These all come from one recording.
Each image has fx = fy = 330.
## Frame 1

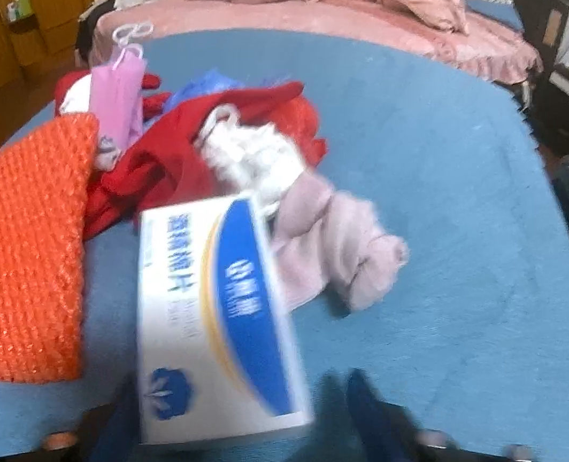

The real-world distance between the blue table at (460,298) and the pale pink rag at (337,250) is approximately 83 mm.
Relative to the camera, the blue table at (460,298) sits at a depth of 156 mm.
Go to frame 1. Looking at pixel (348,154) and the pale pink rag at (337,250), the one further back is pixel (348,154).
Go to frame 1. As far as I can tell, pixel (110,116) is 194 mm from the camera.
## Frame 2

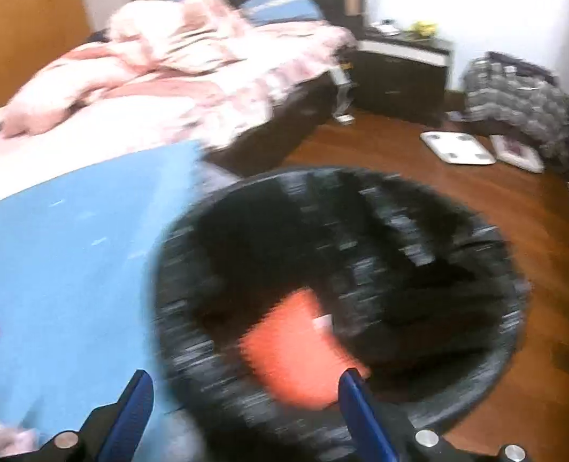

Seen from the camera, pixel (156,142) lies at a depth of 789 mm.
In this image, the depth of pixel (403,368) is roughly 291 mm.
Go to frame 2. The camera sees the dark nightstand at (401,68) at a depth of 1482 mm.
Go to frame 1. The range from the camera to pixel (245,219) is 138 mm.
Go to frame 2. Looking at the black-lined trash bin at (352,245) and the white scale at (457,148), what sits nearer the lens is the black-lined trash bin.
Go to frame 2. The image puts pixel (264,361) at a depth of 325 mm.
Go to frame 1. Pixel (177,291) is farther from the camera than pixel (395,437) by 45 mm.
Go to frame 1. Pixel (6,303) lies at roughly 112 mm from the camera.
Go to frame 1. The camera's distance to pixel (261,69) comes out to 337 mm.
